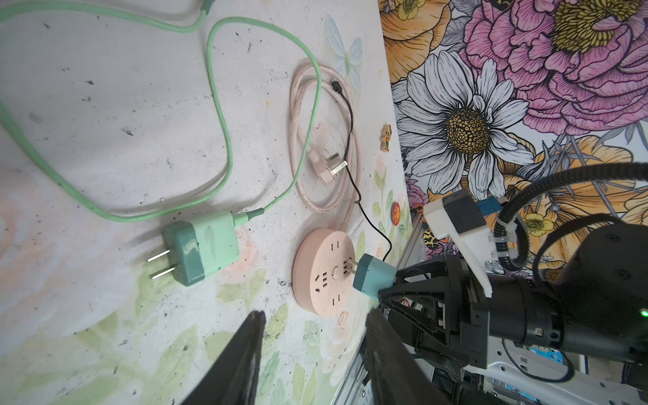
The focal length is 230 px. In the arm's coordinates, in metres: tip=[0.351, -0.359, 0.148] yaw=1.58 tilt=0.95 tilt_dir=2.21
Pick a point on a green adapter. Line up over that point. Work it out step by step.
Green adapter: at (201, 242)
Where the gripper would land: (200, 274)
Offset right in the image ≈ -0.001 m
Offset up in the image ≈ 0.021 m
Image right, in the arm's axes = (cos(yaw), sin(yaw)) = (cos(1.58), sin(1.58)) = (-0.009, 1.000)
Image up, in the arm's axes = (-sin(yaw), cos(yaw)) = (-1.000, -0.009)
Move = offset right * image right + offset up * image up = -0.001 * (-0.009, 1.000) + 0.021 * (-1.000, -0.009) = (-0.021, -0.001) m
Target = tip + move = (0.351, -0.359) + (-0.021, -0.001) = (0.330, -0.360) m
Distance to move = sqrt((-0.021)^2 + (-0.001)^2) = 0.021 m
Lined up before the move (within 0.02 m)? 0.021 >= 0.02, so no
